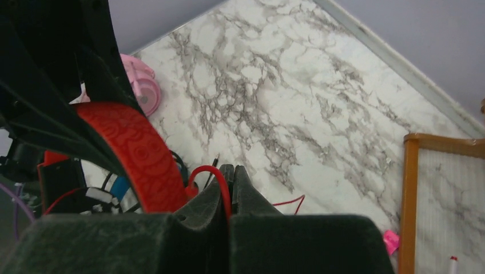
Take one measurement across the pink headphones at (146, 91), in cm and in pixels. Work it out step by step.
True size: about 12.4 cm
Endpoints: (134, 57), (154, 111)
Size in the image = sqrt((154 - 134)^2 + (111 - 57)^2) = 58 px
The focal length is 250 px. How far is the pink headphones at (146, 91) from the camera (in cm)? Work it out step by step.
Depth = focal length * true size / size in the image = 250 * 12.4 / 58 = 53.4 cm
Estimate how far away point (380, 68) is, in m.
0.532
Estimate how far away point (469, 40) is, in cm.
39.9
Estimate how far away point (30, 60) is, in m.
0.137
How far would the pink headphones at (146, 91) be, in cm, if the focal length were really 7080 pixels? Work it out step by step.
Depth = focal length * true size / size in the image = 7080 * 12.4 / 58 = 1513.7 cm
